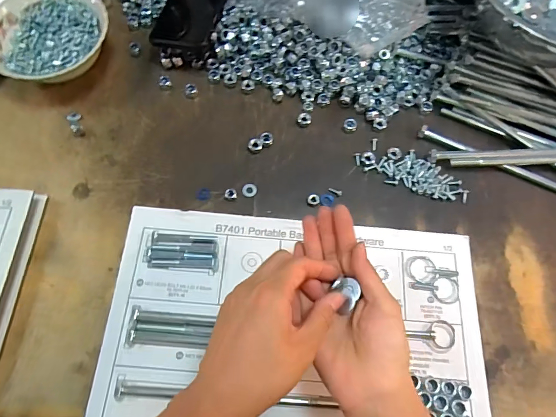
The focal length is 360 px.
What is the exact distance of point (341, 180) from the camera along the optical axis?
435 millimetres

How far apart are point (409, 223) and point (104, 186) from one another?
0.36m

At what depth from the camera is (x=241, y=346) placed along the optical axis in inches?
9.32

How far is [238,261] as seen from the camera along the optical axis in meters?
0.40

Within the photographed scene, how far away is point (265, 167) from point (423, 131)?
0.20m

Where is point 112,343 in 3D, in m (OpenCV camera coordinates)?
(-0.163, 0.133, 0.358)

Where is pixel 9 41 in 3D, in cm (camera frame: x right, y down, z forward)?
(-34.1, -21.3, 46.1)

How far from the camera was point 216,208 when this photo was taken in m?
0.42

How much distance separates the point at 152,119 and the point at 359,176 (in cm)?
27.0

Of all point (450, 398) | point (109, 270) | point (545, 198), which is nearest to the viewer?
point (450, 398)

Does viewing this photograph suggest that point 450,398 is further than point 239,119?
No

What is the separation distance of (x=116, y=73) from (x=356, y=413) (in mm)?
482

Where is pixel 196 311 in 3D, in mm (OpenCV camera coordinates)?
(-84, 106, 371)

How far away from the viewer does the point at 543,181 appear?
1.465 feet

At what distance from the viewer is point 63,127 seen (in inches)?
17.75

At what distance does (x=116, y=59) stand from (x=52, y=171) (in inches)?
6.97

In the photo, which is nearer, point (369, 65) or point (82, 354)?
point (82, 354)

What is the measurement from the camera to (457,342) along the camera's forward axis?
0.37 m

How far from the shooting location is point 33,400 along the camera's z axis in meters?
0.34

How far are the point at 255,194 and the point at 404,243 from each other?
17.9cm

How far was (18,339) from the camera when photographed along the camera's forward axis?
0.36 metres

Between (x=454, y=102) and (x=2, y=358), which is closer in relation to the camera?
(x=2, y=358)

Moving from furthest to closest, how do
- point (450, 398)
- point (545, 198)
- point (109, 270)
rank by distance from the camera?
point (545, 198)
point (109, 270)
point (450, 398)
